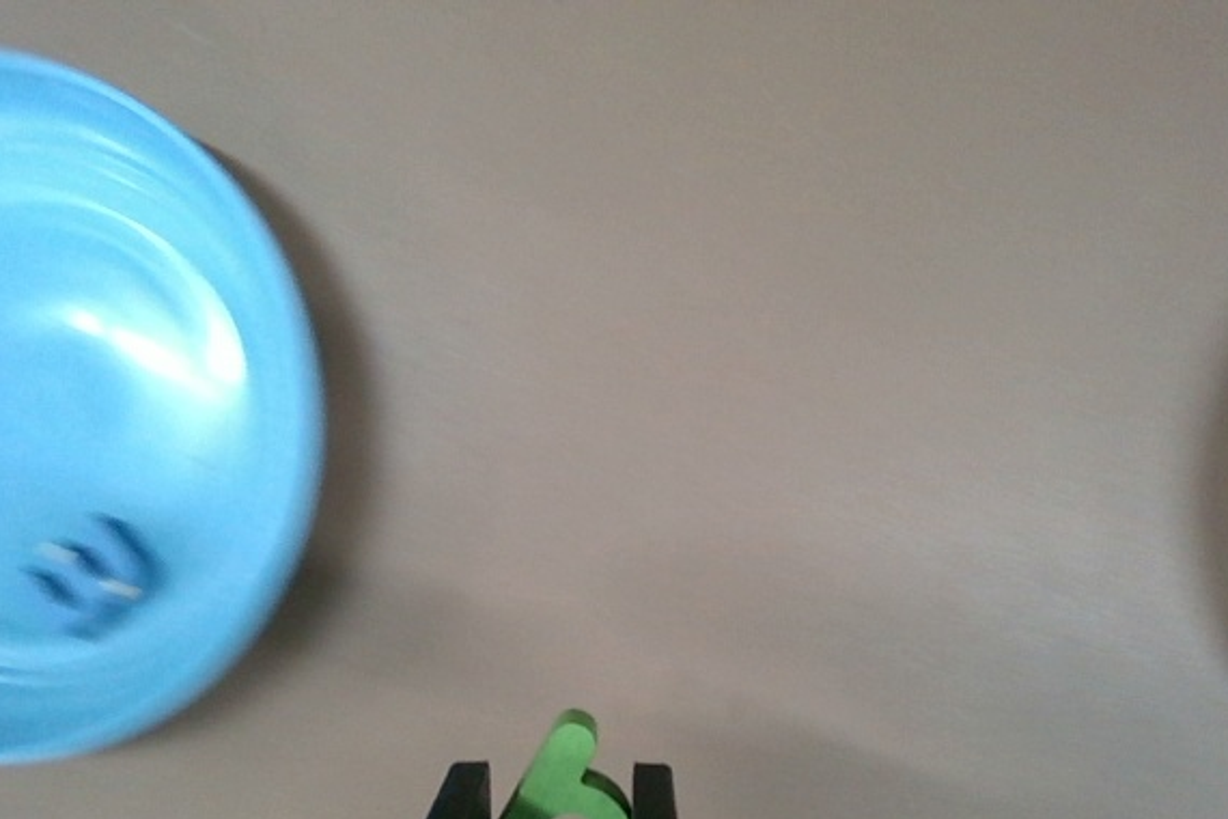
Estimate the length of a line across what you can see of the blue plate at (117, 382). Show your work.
Physical size ≈ 17.8 cm
Edges: (117, 91), (117, 740)
Size in pixels = 740 − 91 = 649 px
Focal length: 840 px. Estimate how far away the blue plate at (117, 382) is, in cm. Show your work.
Depth = focal length × physical size / size in pixels = 840 × 17.8 / 649 = 23.0 cm
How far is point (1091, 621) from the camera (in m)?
0.251
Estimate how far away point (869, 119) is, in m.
0.245
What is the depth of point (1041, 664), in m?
0.252
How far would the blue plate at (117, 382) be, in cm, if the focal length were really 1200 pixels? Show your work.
Depth = focal length × physical size / size in pixels = 1200 × 17.8 / 649 = 32.9 cm
